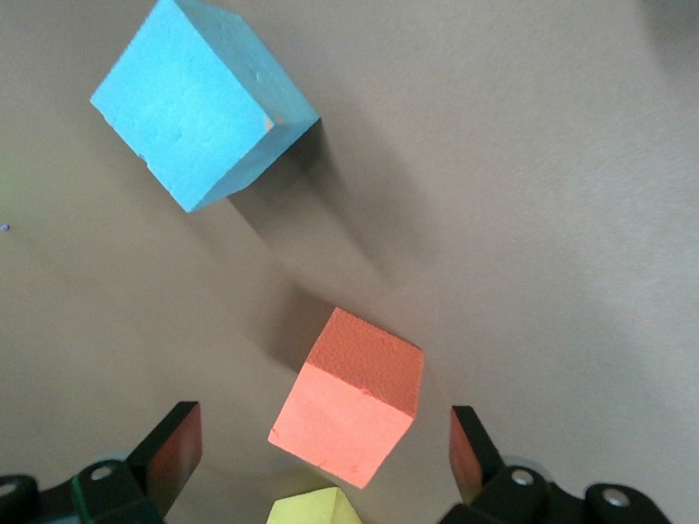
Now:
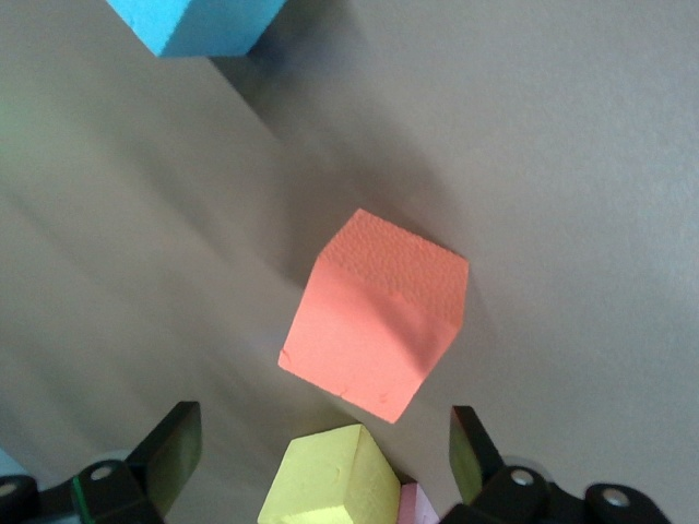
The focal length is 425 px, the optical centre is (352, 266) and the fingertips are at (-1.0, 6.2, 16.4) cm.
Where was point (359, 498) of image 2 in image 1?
out of view
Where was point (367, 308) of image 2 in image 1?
[343, 399]
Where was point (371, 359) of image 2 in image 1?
[346, 439]
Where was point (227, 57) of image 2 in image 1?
[238, 192]
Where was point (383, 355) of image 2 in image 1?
[355, 435]
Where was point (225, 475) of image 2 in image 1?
out of view
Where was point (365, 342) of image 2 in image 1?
[341, 425]
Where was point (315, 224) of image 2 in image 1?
[299, 317]
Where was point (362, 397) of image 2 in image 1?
[337, 468]
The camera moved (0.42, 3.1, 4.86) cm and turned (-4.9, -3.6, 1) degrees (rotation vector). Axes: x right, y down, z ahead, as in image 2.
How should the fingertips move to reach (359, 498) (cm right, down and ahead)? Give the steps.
Same point in image 1: out of view, so can't triangulate
Depth ≈ 24.1 cm
Right of the camera = (x - centre x) * depth / focal length = (359 - 352) * 24.1 / 425 = 0.4 cm
Down from the camera = (y - centre y) * depth / focal length = (498 - 266) * 24.1 / 425 = 13.2 cm
From the fingertips = (right, down, depth) - fingertips = (0.4, 13.2, 24.1) - (-1.0, 6.2, 16.4) = (1.4, 7.0, 7.7) cm
Would closing now pinch that exact spot? no
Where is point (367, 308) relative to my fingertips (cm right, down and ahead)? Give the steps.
Same point in image 1: (343, 399)
Lens distortion: small
With the camera's turn undone = (343, 399) rotated by (4.9, 3.6, -1) degrees = (372, 360)
Disparity in y = 360 - 308 = 52 px
Pixels from centre = 360 - 266 = 94 px
Depth = (focal length * move down - pixels from centre * move ahead) / disparity = (425 * 3.1 - 94 * 4.86) / 52 = (1317.5 - 456.84) / 52 = 860.66 / 52 = 16.6 cm
Right of the camera = (x - centre x) * depth / focal length = (367 - 352) * 16.6 / 425 = 0.6 cm
Down from the camera = (y - centre y) * depth / focal length = (308 - 266) * 16.6 / 425 = 1.6 cm
From the fingertips = (right, down, depth) - fingertips = (0.6, 1.6, 16.6) - (-1.0, 6.2, 16.4) = (1.6, -4.6, 0.2) cm
Would closing now pinch that exact spot? no
